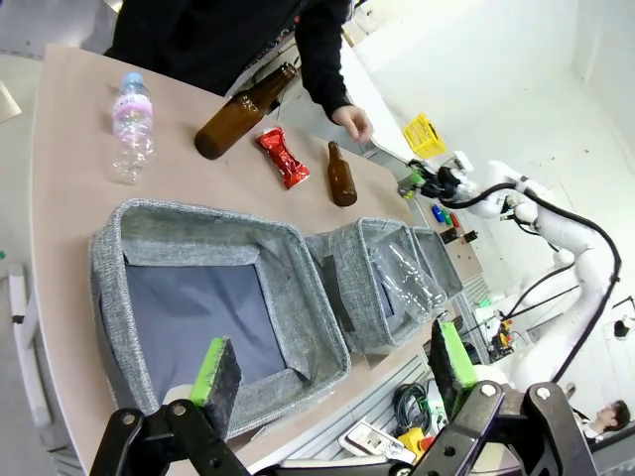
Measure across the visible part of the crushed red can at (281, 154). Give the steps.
Real size ≈ 11.7 cm
Endpoints: (265, 130), (299, 182)
Size in pixels = √((299 − 265)² + (182 − 130)²) = 62 px
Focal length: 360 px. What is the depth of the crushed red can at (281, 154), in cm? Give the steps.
Depth = focal length × real size ÷ size in pixels = 360 × 11.7 ÷ 62 = 67.9 cm
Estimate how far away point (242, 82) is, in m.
2.32
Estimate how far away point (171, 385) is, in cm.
32.5
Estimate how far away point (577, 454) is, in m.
0.06
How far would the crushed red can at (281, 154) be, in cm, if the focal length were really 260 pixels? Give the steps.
Depth = focal length × real size ÷ size in pixels = 260 × 11.7 ÷ 62 = 49.1 cm
